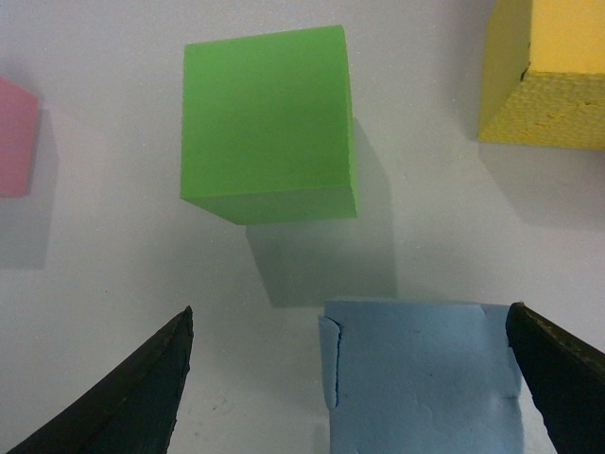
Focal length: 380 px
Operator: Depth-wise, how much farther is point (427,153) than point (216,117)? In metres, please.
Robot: 0.049 m
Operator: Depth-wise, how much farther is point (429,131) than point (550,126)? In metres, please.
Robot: 0.033 m
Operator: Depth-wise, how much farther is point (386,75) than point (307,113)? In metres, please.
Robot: 0.064 m
